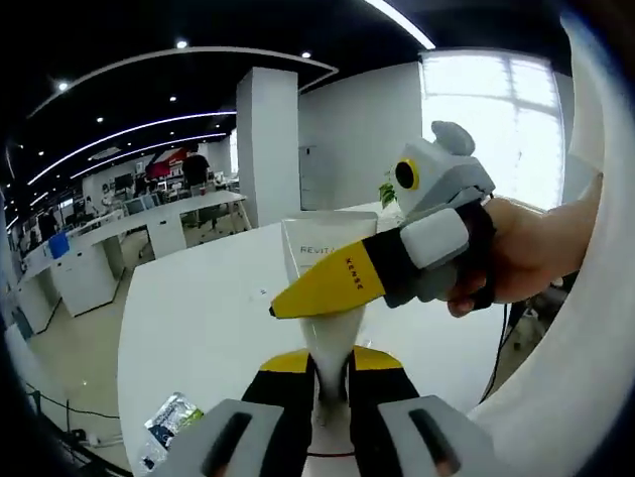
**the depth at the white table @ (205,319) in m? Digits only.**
0.47

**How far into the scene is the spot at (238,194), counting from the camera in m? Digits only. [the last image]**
2.51

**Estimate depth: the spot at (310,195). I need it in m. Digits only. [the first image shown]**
3.75

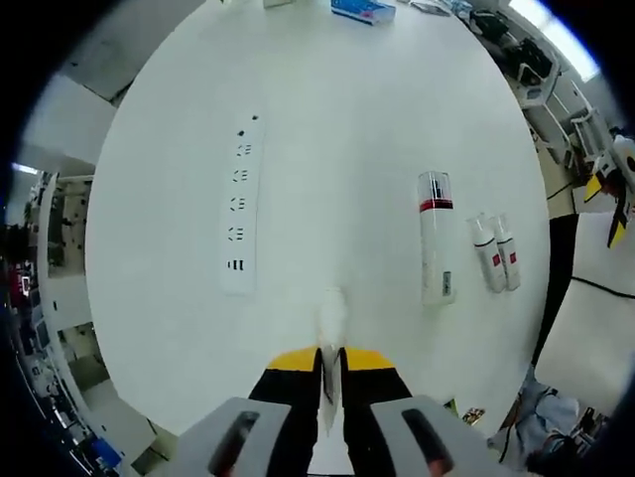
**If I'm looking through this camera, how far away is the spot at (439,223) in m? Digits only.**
0.22

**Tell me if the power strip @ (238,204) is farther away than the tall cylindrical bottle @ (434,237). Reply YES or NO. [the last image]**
YES

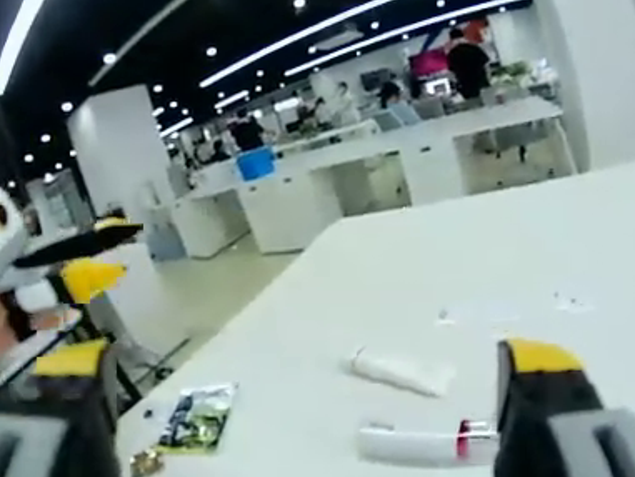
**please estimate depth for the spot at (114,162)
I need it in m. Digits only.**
3.95

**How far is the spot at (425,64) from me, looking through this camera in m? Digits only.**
4.32

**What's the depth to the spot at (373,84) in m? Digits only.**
4.98

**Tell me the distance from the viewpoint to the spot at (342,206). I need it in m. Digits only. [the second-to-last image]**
0.26

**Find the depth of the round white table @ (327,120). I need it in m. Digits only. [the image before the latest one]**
0.26

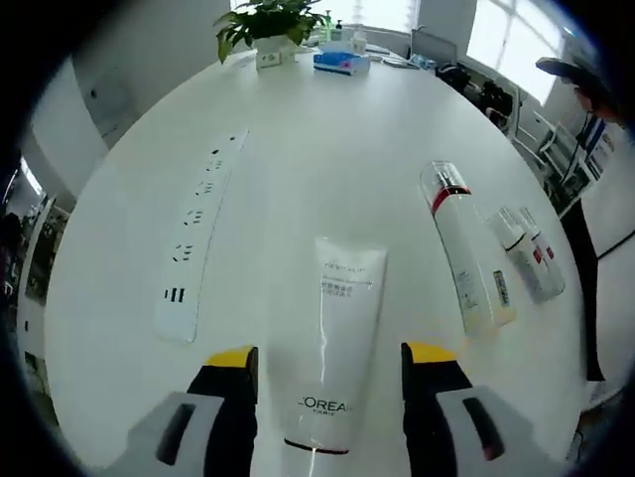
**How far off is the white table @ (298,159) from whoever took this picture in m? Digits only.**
0.22

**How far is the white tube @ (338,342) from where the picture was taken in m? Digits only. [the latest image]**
0.14

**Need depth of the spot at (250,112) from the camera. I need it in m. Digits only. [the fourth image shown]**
0.29

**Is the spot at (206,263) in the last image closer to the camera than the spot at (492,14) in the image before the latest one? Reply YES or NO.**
YES

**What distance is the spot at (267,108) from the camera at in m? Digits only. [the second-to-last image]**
5.11

